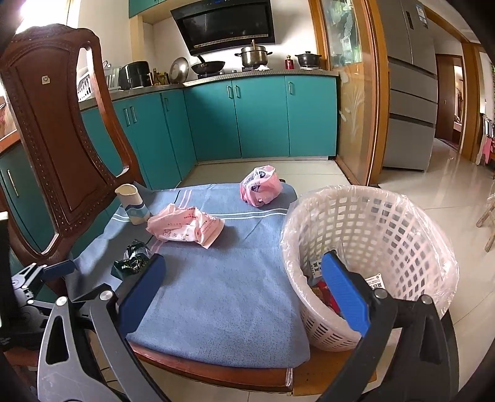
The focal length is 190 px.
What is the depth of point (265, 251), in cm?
28.4
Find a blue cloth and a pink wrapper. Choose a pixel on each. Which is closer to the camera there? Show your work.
Blue cloth: pixel (225, 305), depth ≈ 21.6 cm
Pink wrapper: pixel (262, 186), depth ≈ 35.3 cm
Compare the depths: 21.6 < 35.3
Closer to the camera: blue cloth
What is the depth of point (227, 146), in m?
1.666
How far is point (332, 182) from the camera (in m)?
1.311
